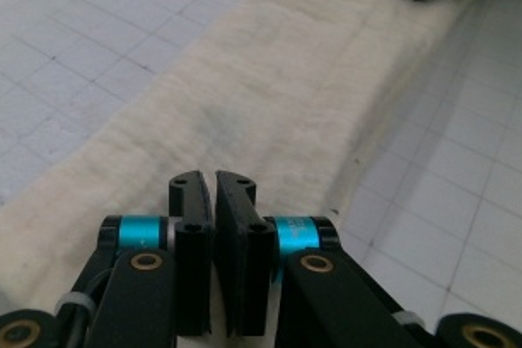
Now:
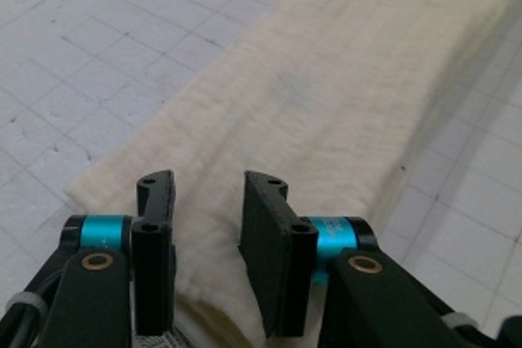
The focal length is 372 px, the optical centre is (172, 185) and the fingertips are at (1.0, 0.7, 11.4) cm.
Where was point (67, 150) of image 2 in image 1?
out of view
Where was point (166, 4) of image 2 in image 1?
[99, 24]
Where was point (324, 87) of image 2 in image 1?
[253, 125]
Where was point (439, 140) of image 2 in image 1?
[373, 177]
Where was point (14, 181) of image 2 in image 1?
out of view
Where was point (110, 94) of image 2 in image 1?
[30, 128]
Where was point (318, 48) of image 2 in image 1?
[248, 78]
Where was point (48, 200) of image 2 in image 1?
out of view
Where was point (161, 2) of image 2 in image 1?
[93, 22]
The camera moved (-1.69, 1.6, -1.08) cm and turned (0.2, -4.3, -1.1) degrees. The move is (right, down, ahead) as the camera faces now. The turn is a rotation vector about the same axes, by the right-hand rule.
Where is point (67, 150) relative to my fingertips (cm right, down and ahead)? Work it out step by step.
Same point in image 1: out of view, so can't triangulate
Depth by eye ~ 14.1 cm
Right of the camera = (x - centre x) * depth / focal length = (67 - 172) * 14.1 / 372 = -4.0 cm
Down from the camera = (y - centre y) * depth / focal length = (150 - 185) * 14.1 / 372 = -1.3 cm
From the fingertips = (right, down, depth) - fingertips = (-4.0, -1.3, 14.1) - (1.0, 0.7, 11.4) = (-5.0, -2.0, 2.7) cm
Between the fingers? no
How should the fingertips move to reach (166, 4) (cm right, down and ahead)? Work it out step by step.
Same point in image 1: (99, 24)
Lens distortion: small
With the camera's turn undone = (99, 24) rotated by (-0.2, 4.3, 1.1) degrees = (131, 26)
Shift in x = 131 - 166 = -35 px
Pixels from centre = 131 - 172 = -41 px
Depth = (focal length * move right - pixels from centre * move ahead) / shift = (372 * (-1.69) - (-41) * (-1.08)) / (-35) = (-628.68 - 44.28) / (-35) = -672.96 / (-35) = 19.2 cm
Right of the camera ~ -0.3 cm
Down from the camera ~ -9.5 cm
From the fingertips = (right, down, depth) - fingertips = (-0.3, -9.5, 19.2) - (1.0, 0.7, 11.4) = (-1.3, -10.2, 7.8) cm
Between the fingers? no
